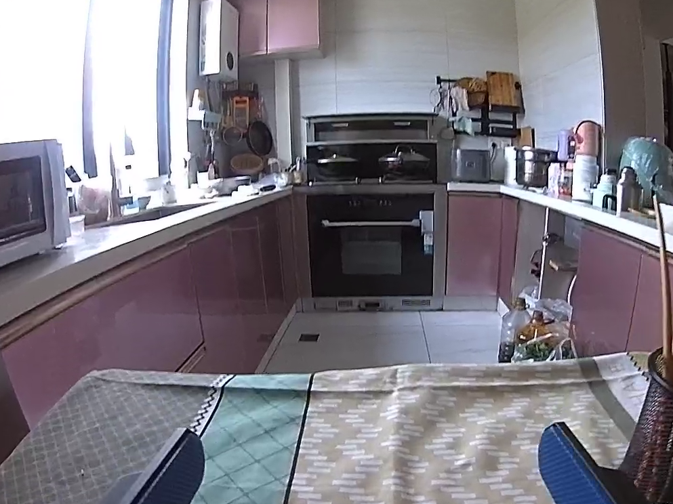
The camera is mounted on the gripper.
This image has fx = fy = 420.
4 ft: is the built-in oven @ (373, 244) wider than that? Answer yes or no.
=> No
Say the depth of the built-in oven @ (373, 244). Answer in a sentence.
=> From the viewpoint of this photo, the built-in oven @ (373, 244) is 8 ft away.
